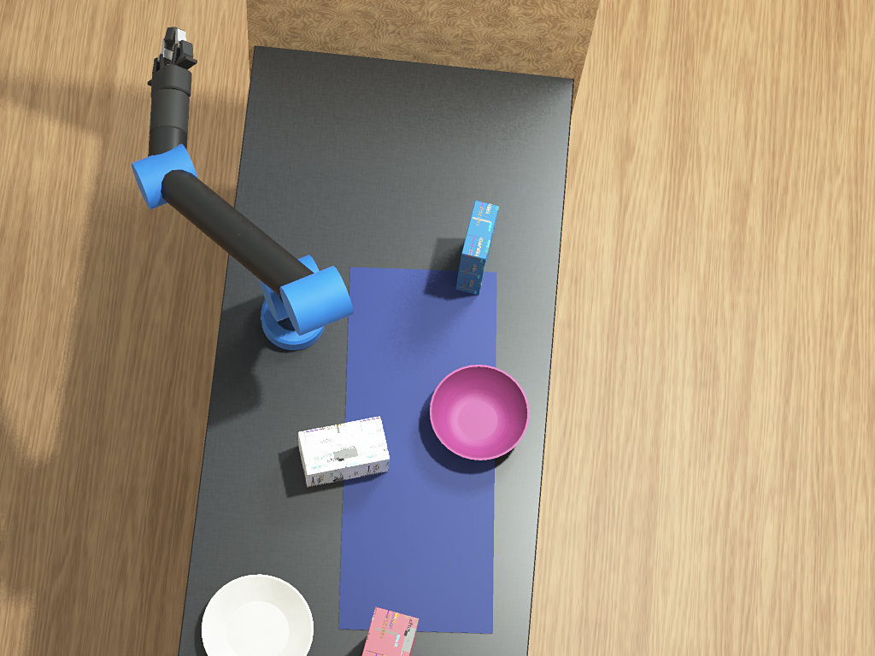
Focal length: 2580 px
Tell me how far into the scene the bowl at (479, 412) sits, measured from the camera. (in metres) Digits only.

3.96

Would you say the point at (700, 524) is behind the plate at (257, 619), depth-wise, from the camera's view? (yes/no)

Yes

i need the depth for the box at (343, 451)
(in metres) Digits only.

3.86

